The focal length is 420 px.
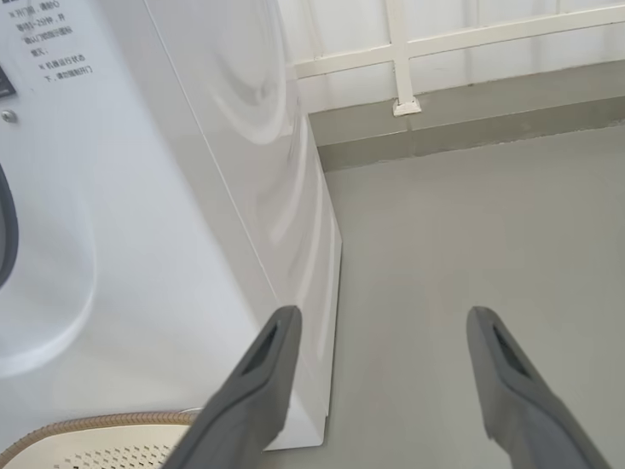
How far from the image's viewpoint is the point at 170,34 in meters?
0.280

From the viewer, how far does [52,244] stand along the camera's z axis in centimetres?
34.4

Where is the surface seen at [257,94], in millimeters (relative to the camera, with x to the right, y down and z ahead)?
(-54, -137, 428)

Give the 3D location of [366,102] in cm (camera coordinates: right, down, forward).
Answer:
(13.7, -33.8, 108.2)

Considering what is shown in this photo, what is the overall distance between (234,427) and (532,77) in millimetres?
1184

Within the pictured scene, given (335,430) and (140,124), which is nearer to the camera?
(140,124)

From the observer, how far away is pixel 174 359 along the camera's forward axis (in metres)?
0.389

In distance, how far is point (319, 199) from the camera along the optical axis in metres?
0.636

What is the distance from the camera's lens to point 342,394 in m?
0.541

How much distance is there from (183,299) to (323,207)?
358mm

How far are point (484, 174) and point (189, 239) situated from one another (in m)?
0.708

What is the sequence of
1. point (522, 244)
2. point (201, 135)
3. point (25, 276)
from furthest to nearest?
1. point (522, 244)
2. point (25, 276)
3. point (201, 135)

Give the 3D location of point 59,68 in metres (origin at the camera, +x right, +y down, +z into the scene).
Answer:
(-0.133, -0.088, 0.240)

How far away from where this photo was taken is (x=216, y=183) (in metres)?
0.313

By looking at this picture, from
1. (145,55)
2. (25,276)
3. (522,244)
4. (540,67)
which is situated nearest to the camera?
(145,55)

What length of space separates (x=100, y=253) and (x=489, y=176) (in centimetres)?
73.3

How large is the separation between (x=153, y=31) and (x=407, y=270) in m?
0.524

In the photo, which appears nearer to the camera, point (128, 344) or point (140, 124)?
point (140, 124)

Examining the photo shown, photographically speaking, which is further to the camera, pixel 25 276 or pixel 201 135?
pixel 25 276

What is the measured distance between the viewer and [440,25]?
95.2cm

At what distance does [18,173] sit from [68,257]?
0.073m

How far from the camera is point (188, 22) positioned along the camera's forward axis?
30.5 cm

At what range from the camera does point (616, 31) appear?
3.113 feet
